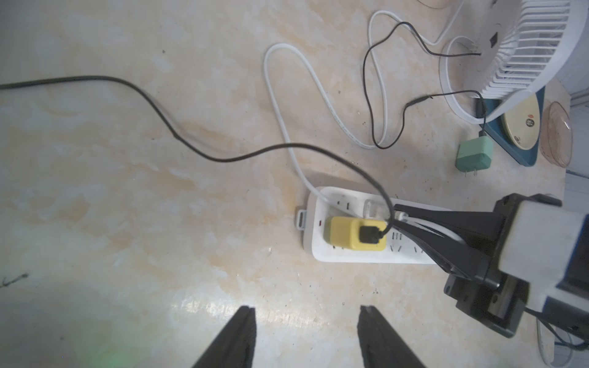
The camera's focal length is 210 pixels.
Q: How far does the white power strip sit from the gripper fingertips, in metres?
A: 0.198 m
